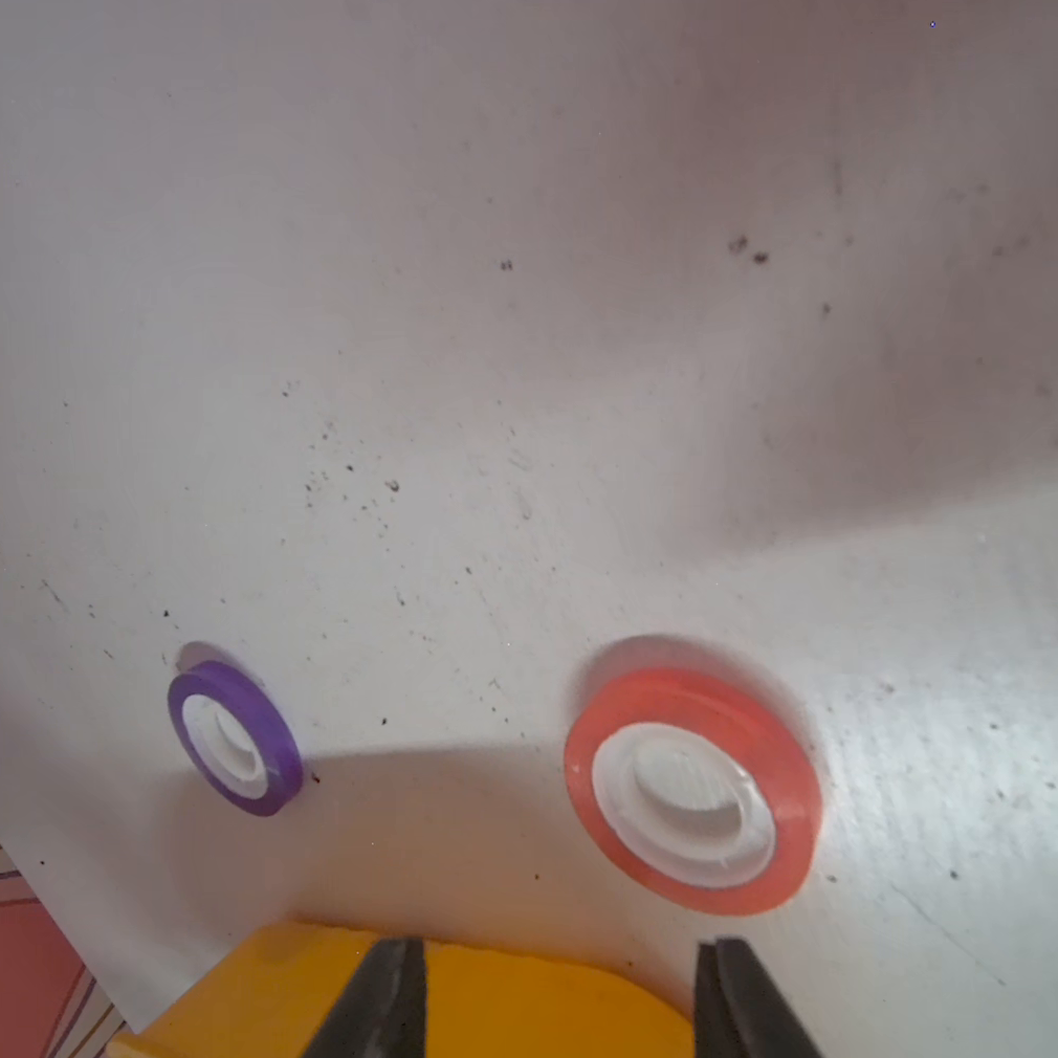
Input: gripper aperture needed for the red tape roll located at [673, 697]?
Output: 0.054 meters
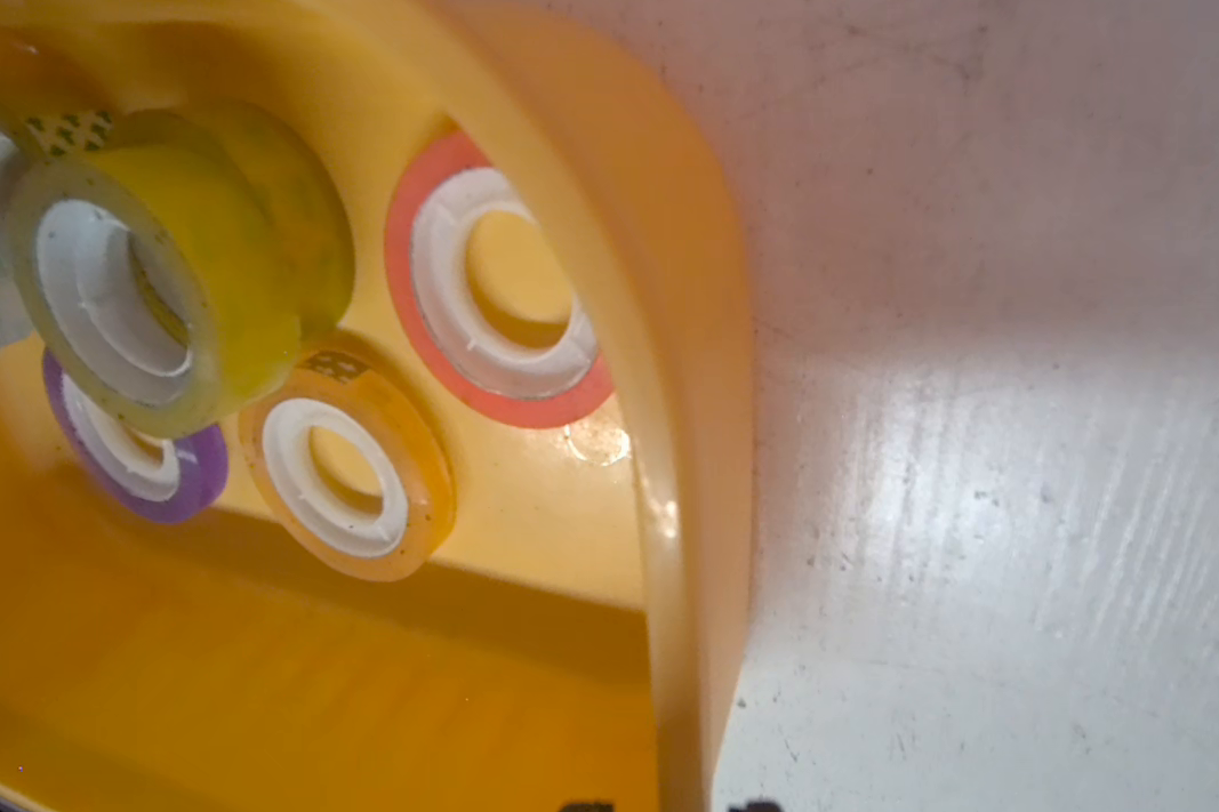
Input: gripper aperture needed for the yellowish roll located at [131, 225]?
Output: 0.052 meters
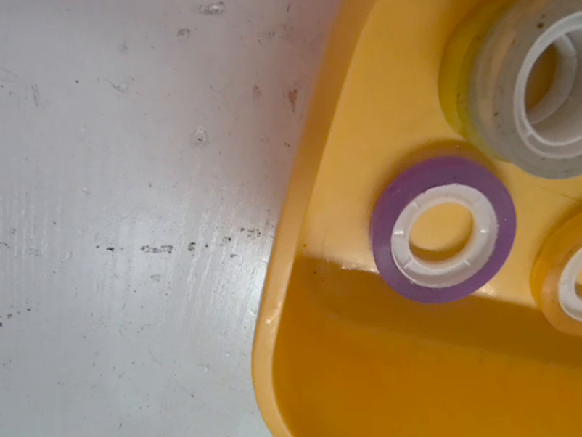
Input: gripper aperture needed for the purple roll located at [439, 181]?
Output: 0.053 meters
